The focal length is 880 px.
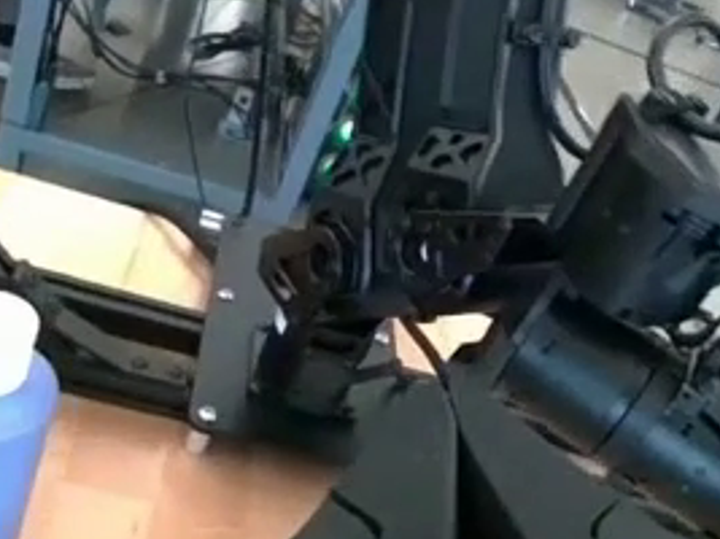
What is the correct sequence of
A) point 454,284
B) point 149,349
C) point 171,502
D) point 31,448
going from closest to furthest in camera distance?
point 31,448 < point 454,284 < point 171,502 < point 149,349

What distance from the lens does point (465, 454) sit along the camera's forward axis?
0.283 ft

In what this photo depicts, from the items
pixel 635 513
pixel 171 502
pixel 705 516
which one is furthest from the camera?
pixel 171 502

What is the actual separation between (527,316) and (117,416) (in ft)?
0.806

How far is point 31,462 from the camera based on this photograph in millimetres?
290

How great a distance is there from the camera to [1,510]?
0.293 metres

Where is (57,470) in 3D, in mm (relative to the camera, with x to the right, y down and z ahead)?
(-149, 99, 433)

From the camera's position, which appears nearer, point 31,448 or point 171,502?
point 31,448

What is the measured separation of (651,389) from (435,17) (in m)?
0.176

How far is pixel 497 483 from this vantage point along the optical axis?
7.9 centimetres

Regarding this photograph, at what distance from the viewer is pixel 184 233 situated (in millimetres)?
626

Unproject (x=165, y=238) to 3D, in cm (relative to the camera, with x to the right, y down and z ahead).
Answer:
(-13.6, -2.2, 61.9)

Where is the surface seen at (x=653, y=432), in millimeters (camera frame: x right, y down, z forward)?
(110, 61, 325)

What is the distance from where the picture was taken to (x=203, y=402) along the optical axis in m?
0.469

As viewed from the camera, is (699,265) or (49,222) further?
(49,222)

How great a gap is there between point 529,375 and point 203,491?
0.202m

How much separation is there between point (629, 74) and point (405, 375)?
412.7 cm

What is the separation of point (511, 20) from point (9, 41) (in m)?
1.978

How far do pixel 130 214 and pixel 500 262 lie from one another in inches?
13.74

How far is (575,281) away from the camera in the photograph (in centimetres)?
32.5

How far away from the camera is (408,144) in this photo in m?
0.388

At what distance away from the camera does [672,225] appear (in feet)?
0.971
